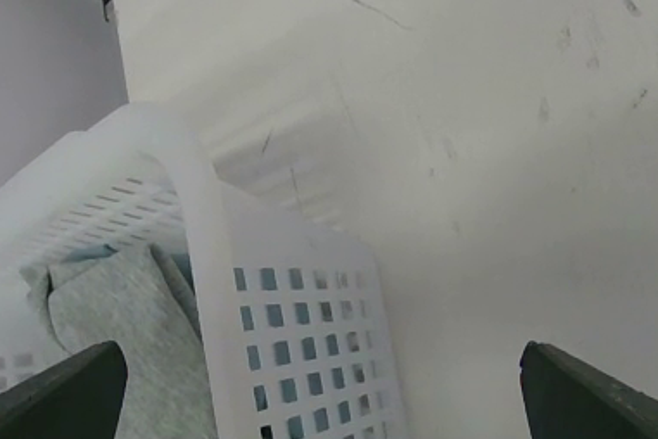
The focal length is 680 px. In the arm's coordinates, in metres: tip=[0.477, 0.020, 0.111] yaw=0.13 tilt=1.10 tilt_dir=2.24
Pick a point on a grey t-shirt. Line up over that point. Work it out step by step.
Grey t-shirt: at (142, 408)
Spot straight below the gripper: (533, 330)
Error right in the picture ≈ -0.105 m
Error up in the picture ≈ -0.029 m
Picture right, in the arm's axes = (cos(yaw), sin(yaw)) = (cos(0.13), sin(0.13)) = (0.992, 0.130)
Picture up, in the arm's axes = (-sin(yaw), cos(yaw)) = (-0.130, 0.992)
Move = error right · picture right + error up · picture up = -0.105 · (0.992, 0.130) + (-0.029) · (-0.130, 0.992) = (-0.100, -0.042) m
Target = tip + move = (0.477, 0.020) + (-0.100, -0.042) = (0.377, -0.022) m
Length of the move = √((-0.100)² + (-0.042)²) = 0.108 m
Already lined up (within 0.02 m)? 0.108 ≥ 0.02, so no
